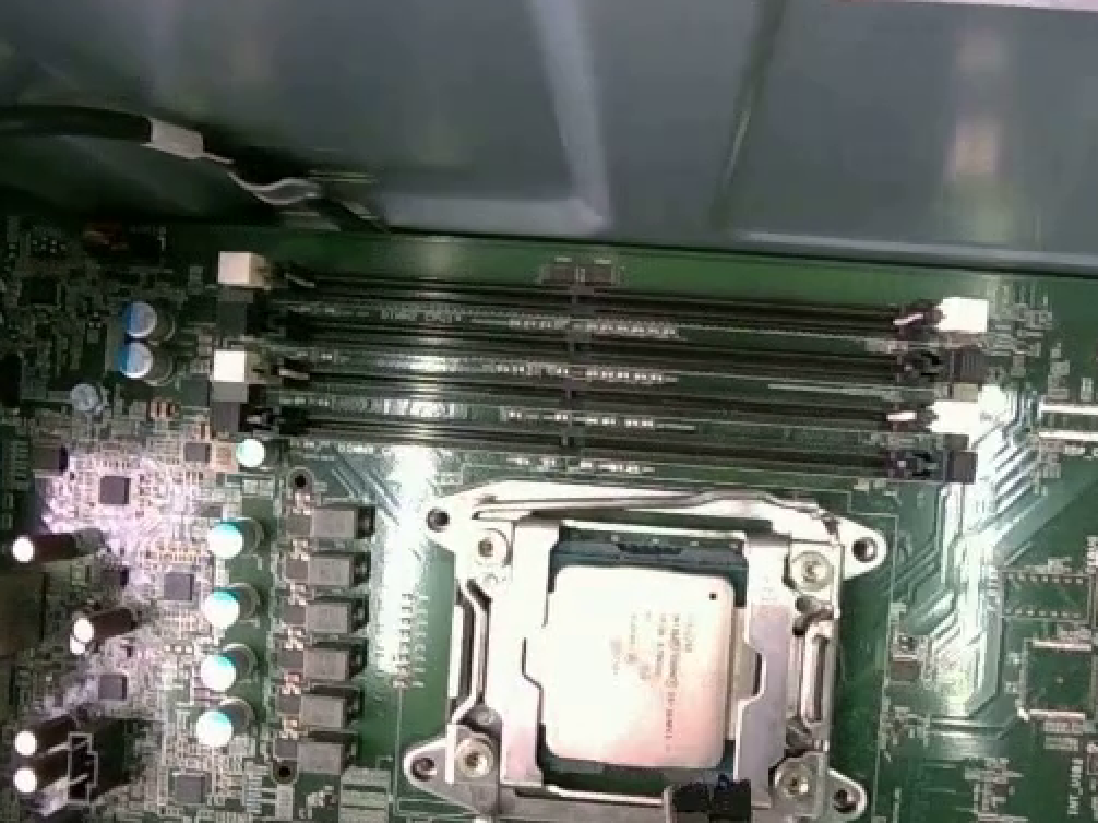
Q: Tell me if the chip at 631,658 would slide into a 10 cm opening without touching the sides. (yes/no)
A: Yes.
